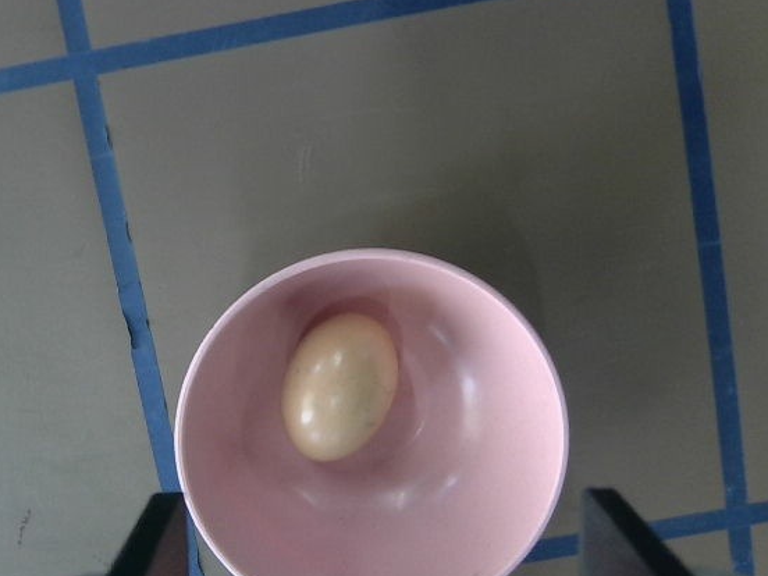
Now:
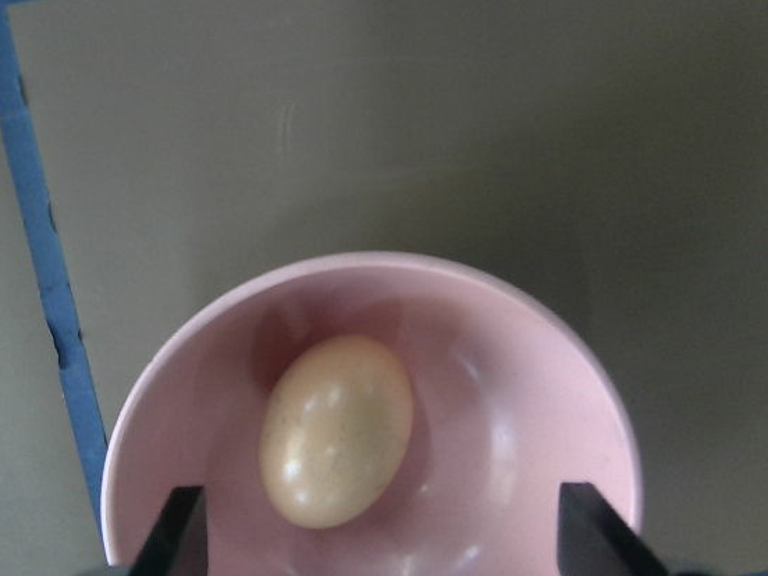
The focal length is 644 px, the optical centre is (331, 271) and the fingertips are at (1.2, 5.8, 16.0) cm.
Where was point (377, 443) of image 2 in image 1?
[369, 395]
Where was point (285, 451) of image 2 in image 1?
[301, 403]
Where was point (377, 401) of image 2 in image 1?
[370, 363]
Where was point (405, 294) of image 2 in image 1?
[393, 281]
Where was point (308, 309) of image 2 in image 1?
[319, 294]
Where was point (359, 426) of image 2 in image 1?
[356, 383]
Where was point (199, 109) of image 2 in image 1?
[240, 150]
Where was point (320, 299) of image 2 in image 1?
[329, 286]
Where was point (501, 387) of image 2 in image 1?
[468, 354]
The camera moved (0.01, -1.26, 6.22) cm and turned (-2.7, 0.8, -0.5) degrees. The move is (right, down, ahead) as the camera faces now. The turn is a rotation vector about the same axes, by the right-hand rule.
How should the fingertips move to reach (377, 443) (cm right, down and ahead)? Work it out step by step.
Match in image 1: (369, 395)
Lens distortion: small
Without the rotation = (369, 395) rotated by (2.7, -0.8, 0.5) degrees = (359, 364)
Shift in y = 364 - 443 = -79 px
Pixels from centre = 364 - 271 = 93 px
Depth = (focal length * move down - pixels from centre * move ahead) / shift = (644 * (-1.26) - 93 * 6.22) / (-79) = (-811.44 - 578.46) / (-79) = -1389.9 / (-79) = 17.6 cm
Right of the camera = (x - centre x) * depth / focal length = (377 - 331) * 17.6 / 644 = 1.3 cm
Down from the camera = (y - centre y) * depth / focal length = (443 - 271) * 17.6 / 644 = 4.7 cm
Offset = (right, down, depth) - fingertips = (1.3, 4.7, 17.6) - (1.2, 5.8, 16.0) = (0.1, -1.1, 1.6) cm
Is that point where the fingertips would close? no
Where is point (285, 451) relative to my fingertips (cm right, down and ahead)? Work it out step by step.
Match in image 1: (301, 403)
Lens distortion: small
Without the rotation = (301, 403) rotated by (2.7, -0.8, 0.5) degrees = (291, 371)
Shift in y = 371 - 451 = -80 px
Pixels from centre = 371 - 271 = 100 px
Depth = (focal length * move down - pixels from centre * move ahead) / shift = (644 * (-1.26) - 100 * 6.22) / (-80) = (-811.44 - 622) / (-80) = -1433.44 / (-80) = 17.9 cm
Right of the camera = (x - centre x) * depth / focal length = (285 - 331) * 17.9 / 644 = -1.3 cm
Down from the camera = (y - centre y) * depth / focal length = (451 - 271) * 17.9 / 644 = 5.0 cm
Offset = (right, down, depth) - fingertips = (-1.3, 5.0, 17.9) - (1.2, 5.8, 16.0) = (-2.5, -0.8, 1.9) cm
Is that point where the fingertips would close? no
